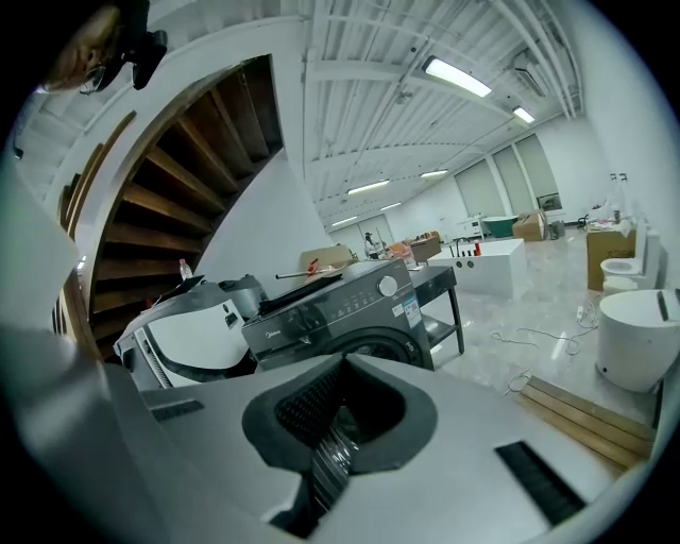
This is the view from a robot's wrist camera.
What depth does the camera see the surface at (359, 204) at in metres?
5.72
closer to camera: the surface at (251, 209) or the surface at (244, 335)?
surface at (244, 335)
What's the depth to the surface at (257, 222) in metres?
1.76
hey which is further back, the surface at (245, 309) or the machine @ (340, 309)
surface at (245, 309)
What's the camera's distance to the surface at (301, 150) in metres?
1.76
